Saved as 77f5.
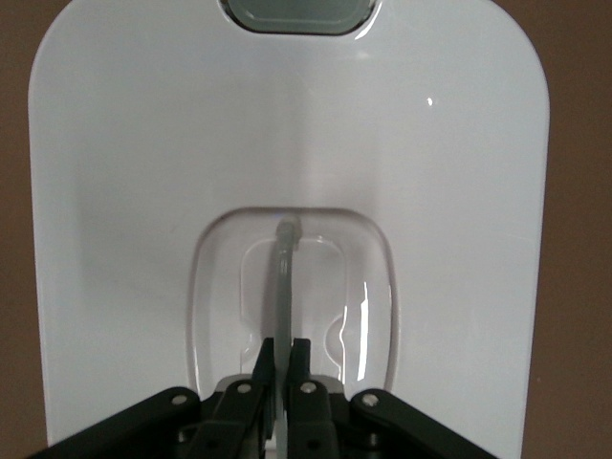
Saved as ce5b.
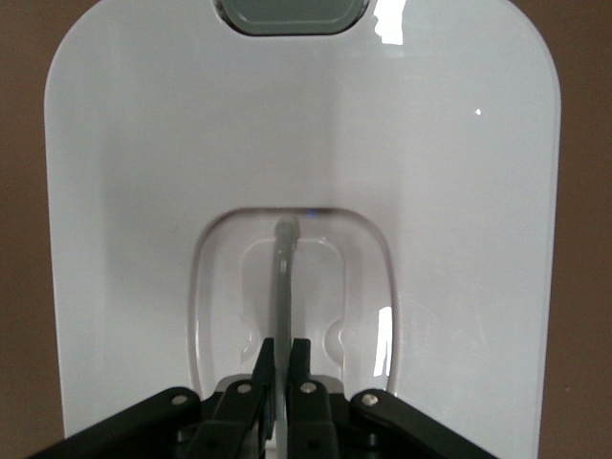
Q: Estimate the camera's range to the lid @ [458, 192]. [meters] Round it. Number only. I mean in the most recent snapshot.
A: 0.16
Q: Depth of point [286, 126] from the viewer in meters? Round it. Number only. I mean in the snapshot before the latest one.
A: 0.16
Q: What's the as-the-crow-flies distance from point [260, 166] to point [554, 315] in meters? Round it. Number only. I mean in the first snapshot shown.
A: 0.32
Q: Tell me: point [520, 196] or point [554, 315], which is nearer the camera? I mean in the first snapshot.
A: point [520, 196]
